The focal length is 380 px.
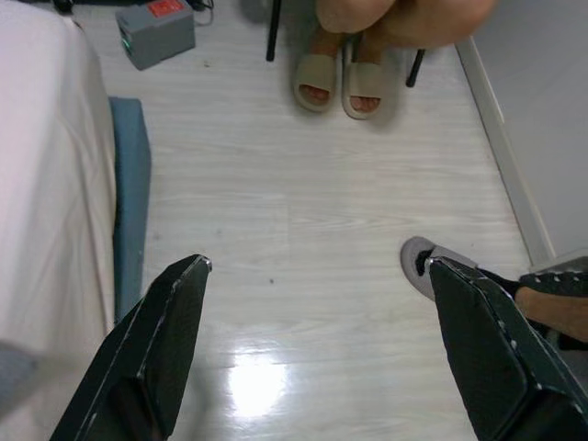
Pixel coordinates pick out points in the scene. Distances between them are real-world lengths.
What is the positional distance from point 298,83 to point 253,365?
26.90 inches

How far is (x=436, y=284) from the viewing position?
0.354 feet

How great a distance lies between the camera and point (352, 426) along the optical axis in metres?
0.71

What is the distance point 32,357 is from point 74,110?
0.27m

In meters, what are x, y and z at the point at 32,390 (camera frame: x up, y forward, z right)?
(-0.140, 0.307, -0.218)

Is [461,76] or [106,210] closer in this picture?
[106,210]

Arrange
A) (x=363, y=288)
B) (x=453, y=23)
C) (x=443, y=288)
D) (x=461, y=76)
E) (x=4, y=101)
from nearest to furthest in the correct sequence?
(x=443, y=288)
(x=4, y=101)
(x=453, y=23)
(x=363, y=288)
(x=461, y=76)

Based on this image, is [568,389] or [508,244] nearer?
[568,389]

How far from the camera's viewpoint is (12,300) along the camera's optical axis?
303 millimetres

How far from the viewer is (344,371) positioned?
2.447ft

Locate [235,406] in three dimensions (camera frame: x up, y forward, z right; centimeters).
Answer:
(-34.4, 68.7, -11.3)

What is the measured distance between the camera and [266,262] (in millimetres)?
811

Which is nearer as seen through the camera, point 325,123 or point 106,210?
point 106,210

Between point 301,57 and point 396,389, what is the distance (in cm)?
87.8

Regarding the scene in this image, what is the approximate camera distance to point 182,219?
82.0cm

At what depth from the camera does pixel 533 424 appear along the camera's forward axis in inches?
2.61

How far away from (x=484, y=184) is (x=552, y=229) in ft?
0.65

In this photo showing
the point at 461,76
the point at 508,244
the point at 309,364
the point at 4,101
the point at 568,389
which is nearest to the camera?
the point at 568,389

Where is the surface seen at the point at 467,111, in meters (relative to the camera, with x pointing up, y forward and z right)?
(0.317, 1.078, 0.496)

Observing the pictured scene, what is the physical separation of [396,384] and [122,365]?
784 millimetres

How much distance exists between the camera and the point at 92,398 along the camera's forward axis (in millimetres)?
63

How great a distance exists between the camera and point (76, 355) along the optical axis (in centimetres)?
37.3

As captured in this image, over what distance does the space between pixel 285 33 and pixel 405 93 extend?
1.280ft
